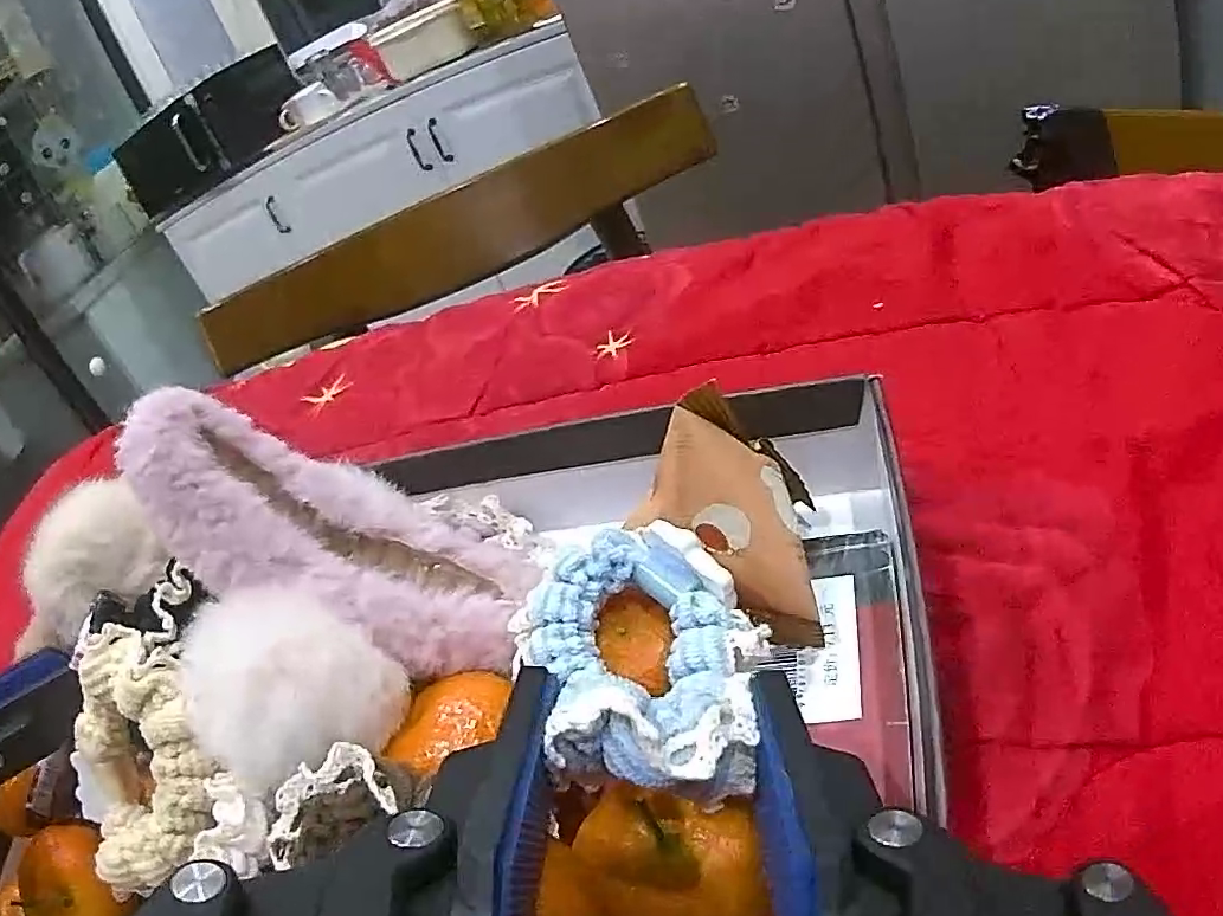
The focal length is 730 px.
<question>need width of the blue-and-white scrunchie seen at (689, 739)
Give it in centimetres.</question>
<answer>4.3</answer>
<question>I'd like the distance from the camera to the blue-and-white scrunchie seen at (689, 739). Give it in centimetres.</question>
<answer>10.8</answer>
